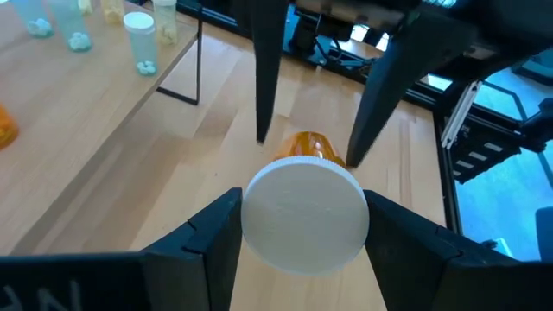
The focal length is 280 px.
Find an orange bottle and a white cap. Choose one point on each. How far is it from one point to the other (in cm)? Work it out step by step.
Orange bottle: at (9, 126), depth: about 23.3 cm
White cap: at (304, 203), depth: about 9.7 cm
Difference across the image: about 23.9 cm
Depth difference = 23.3 - 9.7 = 13.6 cm
Total distance = sqrt(difference across the image^2 + depth difference^2) = sqrt(23.9^2 + 13.6^2) = 27.5 cm
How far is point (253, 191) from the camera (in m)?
0.098
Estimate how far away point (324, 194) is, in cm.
9.6
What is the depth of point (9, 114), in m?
0.248
